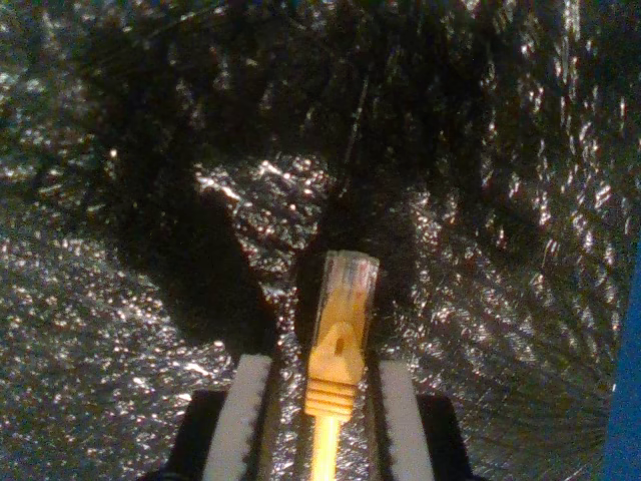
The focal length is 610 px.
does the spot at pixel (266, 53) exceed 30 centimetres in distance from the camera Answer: No.
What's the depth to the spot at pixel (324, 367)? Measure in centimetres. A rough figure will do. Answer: 13
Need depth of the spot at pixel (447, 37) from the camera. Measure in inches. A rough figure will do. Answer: 5
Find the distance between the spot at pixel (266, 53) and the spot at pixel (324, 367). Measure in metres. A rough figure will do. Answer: 0.07
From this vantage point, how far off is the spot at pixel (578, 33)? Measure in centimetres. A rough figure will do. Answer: 12
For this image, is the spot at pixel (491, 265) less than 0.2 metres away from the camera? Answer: Yes.
